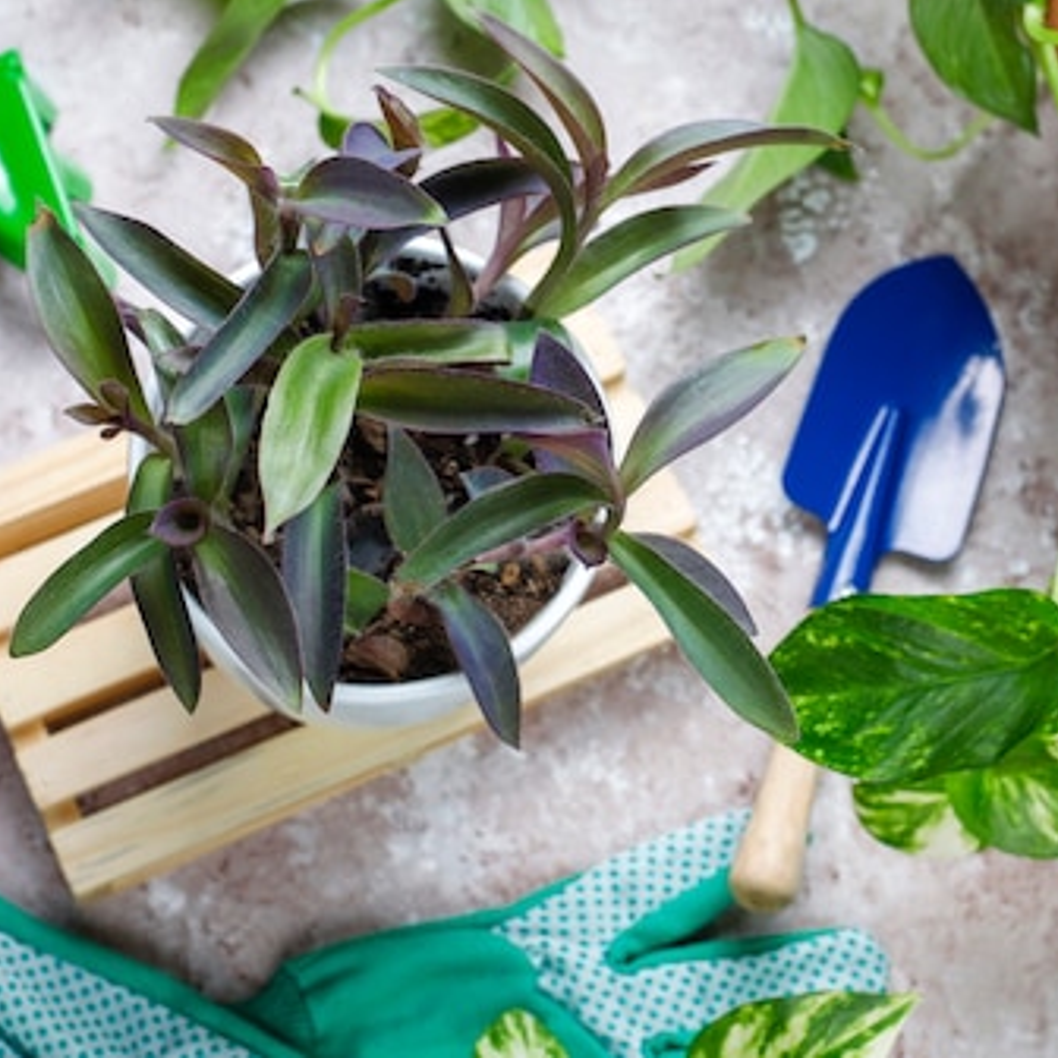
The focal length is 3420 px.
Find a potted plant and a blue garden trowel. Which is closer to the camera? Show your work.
Potted plant: pixel (398, 404), depth ≈ 82.9 cm
Blue garden trowel: pixel (883, 483), depth ≈ 108.5 cm
Compare the depths: 82.9 < 108.5
Closer to the camera: potted plant
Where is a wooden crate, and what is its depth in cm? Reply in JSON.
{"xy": [231, 744], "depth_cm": 106.5}
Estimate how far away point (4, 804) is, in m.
1.061
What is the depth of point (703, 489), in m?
1.093
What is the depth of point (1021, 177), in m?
1.119
